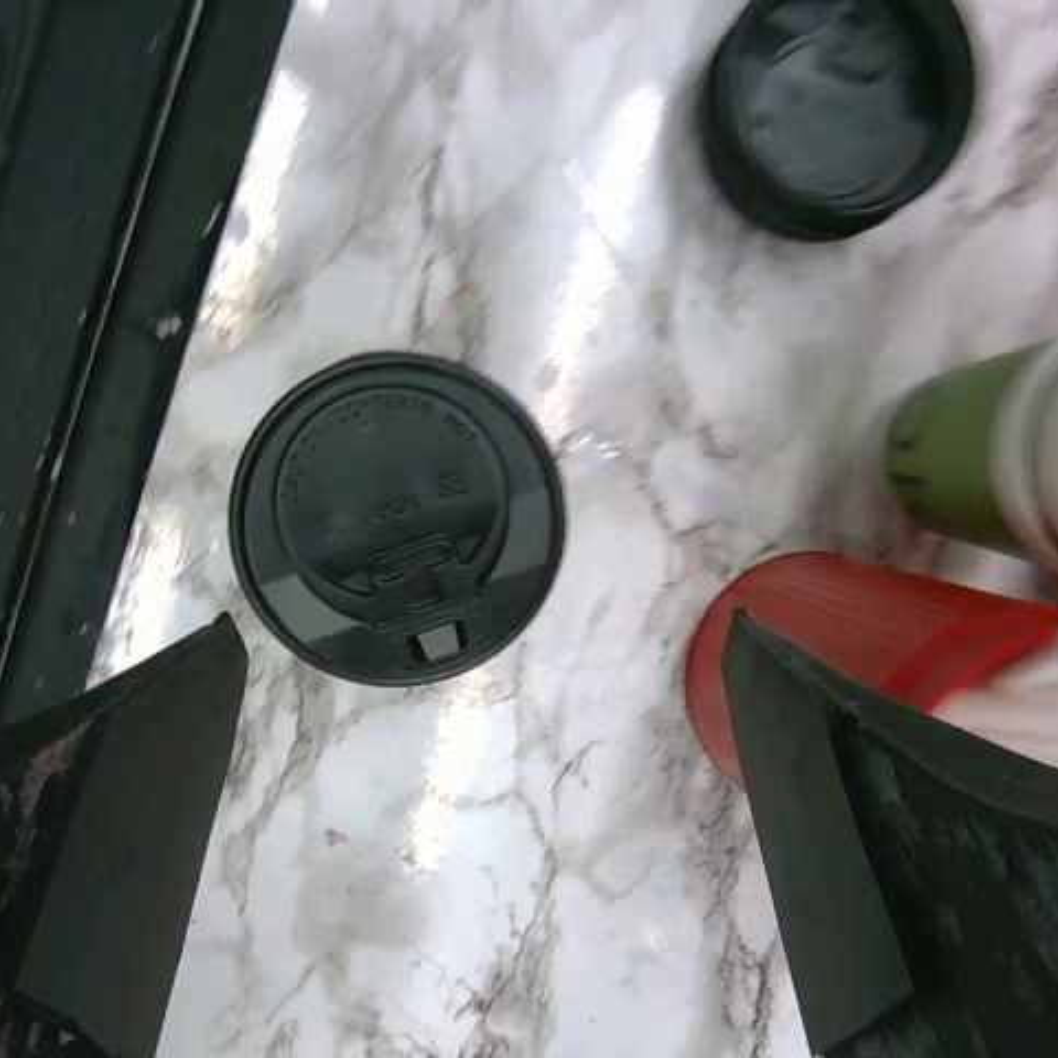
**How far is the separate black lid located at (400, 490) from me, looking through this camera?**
221 mm

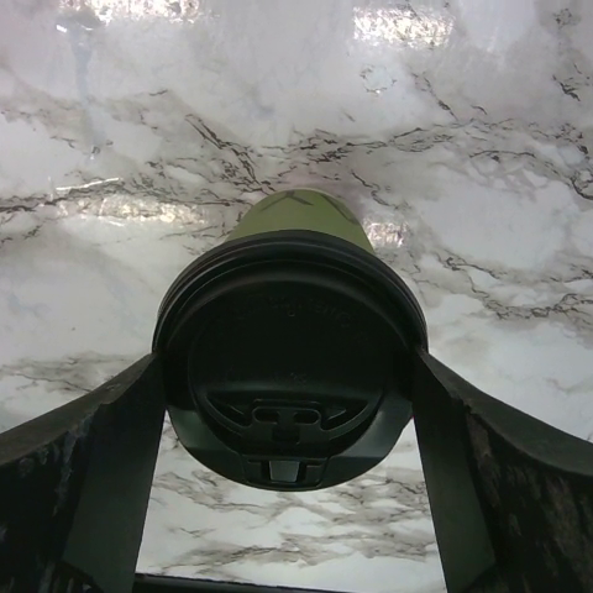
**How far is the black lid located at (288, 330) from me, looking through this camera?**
139 mm

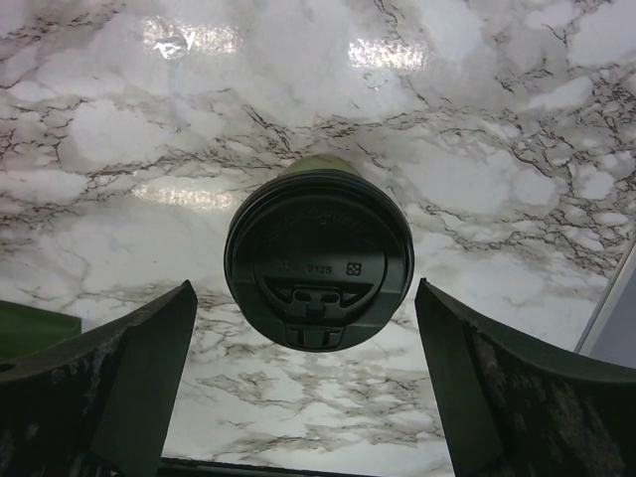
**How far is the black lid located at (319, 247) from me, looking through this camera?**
171 mm

